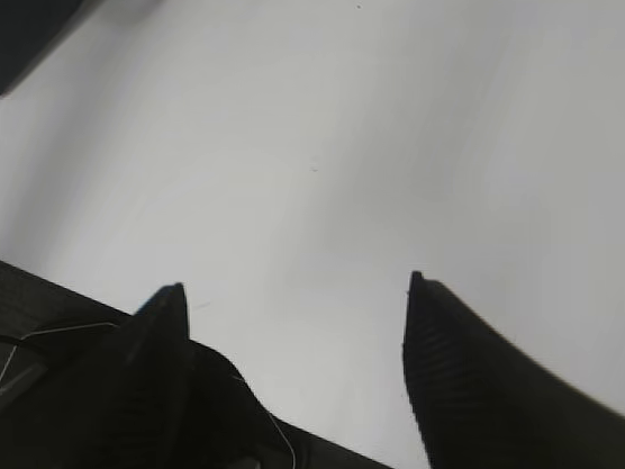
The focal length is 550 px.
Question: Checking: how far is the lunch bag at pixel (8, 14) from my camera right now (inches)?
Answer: I'd say 13.8in.

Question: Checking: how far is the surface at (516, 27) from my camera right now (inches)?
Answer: I'd say 15.8in.

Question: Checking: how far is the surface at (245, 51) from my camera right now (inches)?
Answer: I'd say 16.1in.

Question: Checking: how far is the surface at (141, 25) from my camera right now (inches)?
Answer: I'd say 16.4in.

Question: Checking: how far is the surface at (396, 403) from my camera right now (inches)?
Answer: I'd say 14.5in.

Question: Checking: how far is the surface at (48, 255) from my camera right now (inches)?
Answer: I'd say 15.5in.

